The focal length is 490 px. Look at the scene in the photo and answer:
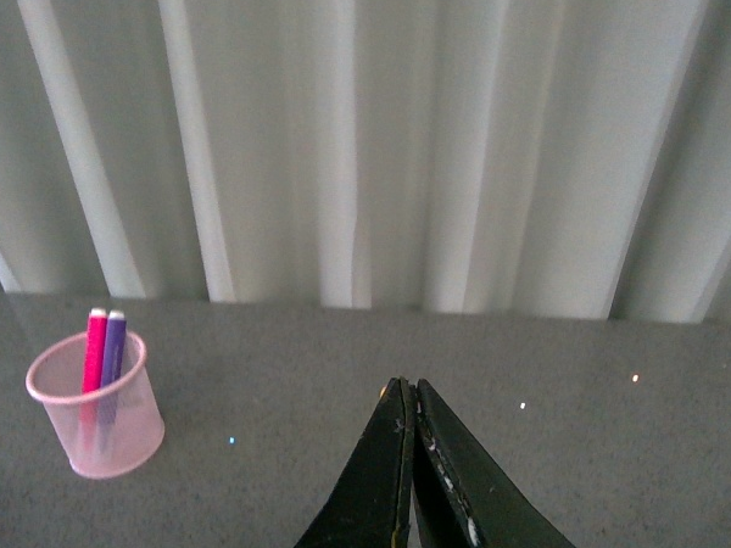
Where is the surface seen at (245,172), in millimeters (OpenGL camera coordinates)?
(-142, 121, -575)

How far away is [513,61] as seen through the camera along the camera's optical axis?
1.606ft

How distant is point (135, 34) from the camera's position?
52.4 centimetres

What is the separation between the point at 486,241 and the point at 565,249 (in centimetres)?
10.0

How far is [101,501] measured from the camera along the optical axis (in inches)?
15.04

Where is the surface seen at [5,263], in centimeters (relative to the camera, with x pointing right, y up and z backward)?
(-48.0, 1.4, -63.3)

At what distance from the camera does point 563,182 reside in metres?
0.563

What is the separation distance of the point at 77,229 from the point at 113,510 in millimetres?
420

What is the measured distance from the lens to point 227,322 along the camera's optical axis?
61.1 cm

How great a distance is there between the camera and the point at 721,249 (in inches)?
21.90

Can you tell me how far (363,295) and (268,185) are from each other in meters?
0.191

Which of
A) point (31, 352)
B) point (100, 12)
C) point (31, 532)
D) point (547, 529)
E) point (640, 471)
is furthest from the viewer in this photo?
point (31, 352)

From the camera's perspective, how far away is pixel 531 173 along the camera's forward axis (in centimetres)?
57.3

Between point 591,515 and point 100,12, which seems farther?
point 100,12

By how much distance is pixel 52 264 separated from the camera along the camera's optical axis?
666 millimetres

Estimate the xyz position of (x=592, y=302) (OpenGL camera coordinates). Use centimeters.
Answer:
(28.9, -3.7, -62.0)

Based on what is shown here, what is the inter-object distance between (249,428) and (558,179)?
43.4 centimetres

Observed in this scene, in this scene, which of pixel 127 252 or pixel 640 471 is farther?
pixel 127 252

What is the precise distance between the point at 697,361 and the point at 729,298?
0.418 feet

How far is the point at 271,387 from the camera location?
50.4 cm

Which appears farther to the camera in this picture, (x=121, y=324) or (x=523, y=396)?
(x=523, y=396)

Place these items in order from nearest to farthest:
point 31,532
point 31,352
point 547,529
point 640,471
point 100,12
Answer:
point 547,529, point 31,532, point 640,471, point 100,12, point 31,352

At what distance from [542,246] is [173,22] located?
480 mm
